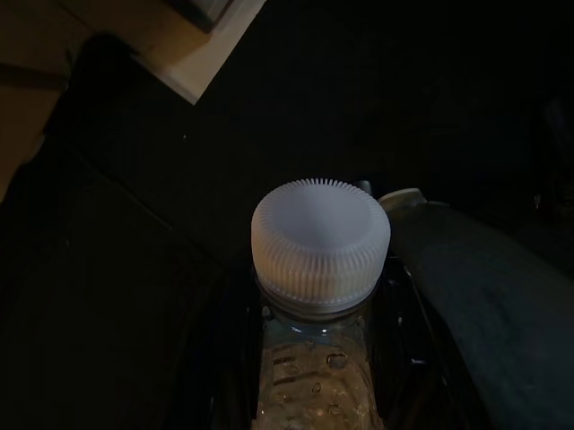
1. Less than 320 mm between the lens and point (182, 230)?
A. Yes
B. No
B.
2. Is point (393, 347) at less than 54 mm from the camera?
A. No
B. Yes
A.
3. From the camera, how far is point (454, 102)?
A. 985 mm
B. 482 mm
B.
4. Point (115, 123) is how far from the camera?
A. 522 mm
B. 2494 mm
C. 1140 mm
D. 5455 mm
A.
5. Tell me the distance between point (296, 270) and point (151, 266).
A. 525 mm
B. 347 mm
A.
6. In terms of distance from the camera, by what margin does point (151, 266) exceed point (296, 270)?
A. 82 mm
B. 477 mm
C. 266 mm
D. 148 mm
B.
